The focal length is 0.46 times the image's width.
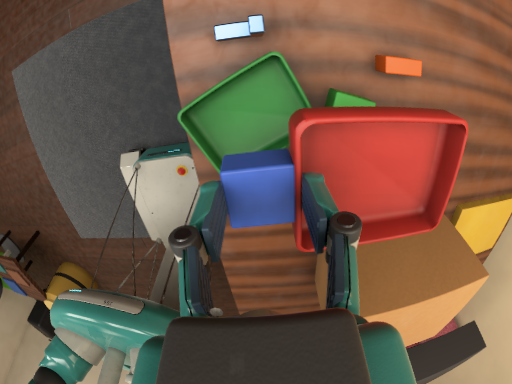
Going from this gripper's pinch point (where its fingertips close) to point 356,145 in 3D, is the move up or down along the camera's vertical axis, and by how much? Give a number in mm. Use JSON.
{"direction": "up", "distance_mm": 39}

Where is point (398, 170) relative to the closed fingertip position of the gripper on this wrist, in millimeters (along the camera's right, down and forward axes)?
(105, -24, 24)

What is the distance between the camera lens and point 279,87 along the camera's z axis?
24.6cm

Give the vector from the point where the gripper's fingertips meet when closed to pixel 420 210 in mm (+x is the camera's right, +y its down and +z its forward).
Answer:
(145, 9, 44)

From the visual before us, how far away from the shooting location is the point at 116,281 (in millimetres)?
1777

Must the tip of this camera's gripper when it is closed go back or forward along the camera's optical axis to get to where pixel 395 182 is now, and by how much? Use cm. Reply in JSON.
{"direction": "forward", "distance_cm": 3.0}

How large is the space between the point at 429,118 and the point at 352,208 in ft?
0.301

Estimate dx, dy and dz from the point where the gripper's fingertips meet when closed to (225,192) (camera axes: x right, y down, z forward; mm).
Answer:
(-23, -8, 7)

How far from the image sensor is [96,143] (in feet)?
3.465

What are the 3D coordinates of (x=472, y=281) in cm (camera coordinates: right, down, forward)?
(26.0, 10.7, 18.6)

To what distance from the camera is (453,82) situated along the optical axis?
0.745ft

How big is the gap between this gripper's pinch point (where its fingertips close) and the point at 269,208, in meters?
0.015

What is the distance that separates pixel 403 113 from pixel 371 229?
9.6 cm

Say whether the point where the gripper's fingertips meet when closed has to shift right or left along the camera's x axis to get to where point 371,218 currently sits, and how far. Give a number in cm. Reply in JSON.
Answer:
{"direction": "right", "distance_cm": 9.3}

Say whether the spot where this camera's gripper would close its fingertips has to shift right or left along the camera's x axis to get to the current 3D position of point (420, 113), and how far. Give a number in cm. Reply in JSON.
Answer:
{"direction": "right", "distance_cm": 9.9}

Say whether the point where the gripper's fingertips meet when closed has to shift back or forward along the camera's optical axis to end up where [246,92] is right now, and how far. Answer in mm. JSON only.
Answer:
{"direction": "forward", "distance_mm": 113}

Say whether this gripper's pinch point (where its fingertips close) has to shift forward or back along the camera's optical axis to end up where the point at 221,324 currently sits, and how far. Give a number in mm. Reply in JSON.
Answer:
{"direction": "back", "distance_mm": 103}

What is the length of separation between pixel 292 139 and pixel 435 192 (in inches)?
5.43

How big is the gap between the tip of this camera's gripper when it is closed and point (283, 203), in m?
0.018

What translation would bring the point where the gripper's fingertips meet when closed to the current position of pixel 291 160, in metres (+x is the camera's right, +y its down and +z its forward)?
(0.017, -0.027, 0.003)
